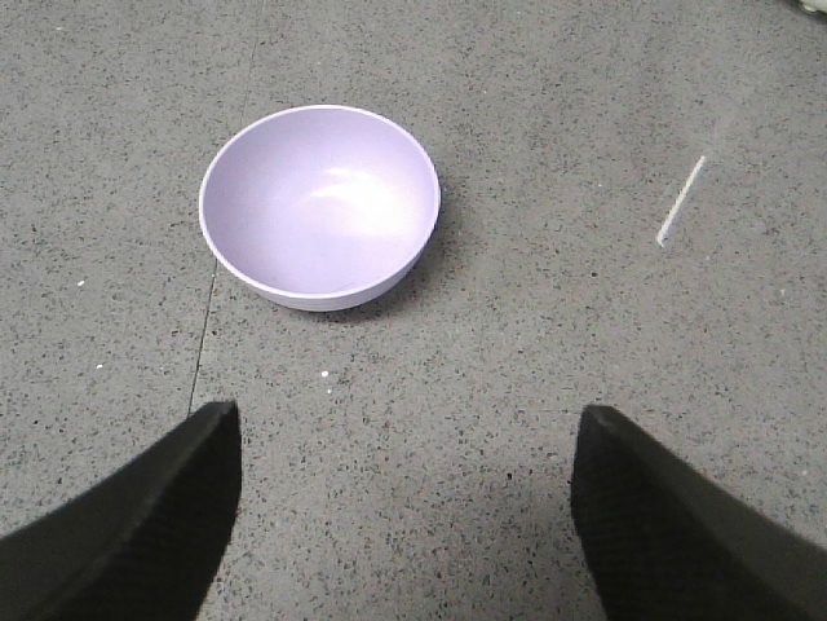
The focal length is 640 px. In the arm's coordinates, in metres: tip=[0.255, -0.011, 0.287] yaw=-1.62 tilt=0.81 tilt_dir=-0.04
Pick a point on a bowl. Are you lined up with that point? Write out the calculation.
Bowl: pixel (319, 199)
Going straight down, the gripper lands at: (405, 542)
Error right in the picture: about -0.056 m
Error up in the picture: about 0.201 m
Picture right, in the arm's axes = (cos(yaw), sin(yaw)) = (cos(-1.62), sin(-1.62)) = (-0.049, -0.999)
Picture up, in the arm's axes = (-sin(yaw), cos(yaw)) = (0.999, -0.049)
Move = error right * picture right + error up * picture up = -0.056 * (-0.049, -0.999) + 0.201 * (0.999, -0.049) = (0.204, 0.046) m
New position = tip + move = (0.255, -0.011) + (0.204, 0.046) = (0.459, 0.035) m
Length of the move = sqrt(0.204^2 + 0.046^2) = 0.209 m
Lined up (within 0.02 m)? 0.209 >= 0.02, so no
